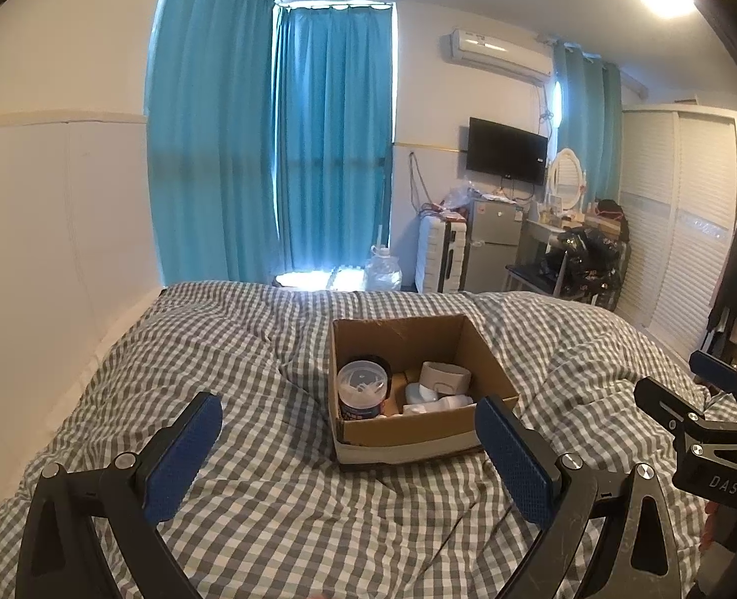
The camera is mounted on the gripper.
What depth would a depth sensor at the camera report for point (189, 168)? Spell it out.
one hundred six centimetres
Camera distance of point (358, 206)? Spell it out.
two hundred forty-six centimetres
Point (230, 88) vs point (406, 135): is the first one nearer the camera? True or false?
true
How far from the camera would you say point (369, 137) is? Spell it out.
two hundred twenty-three centimetres
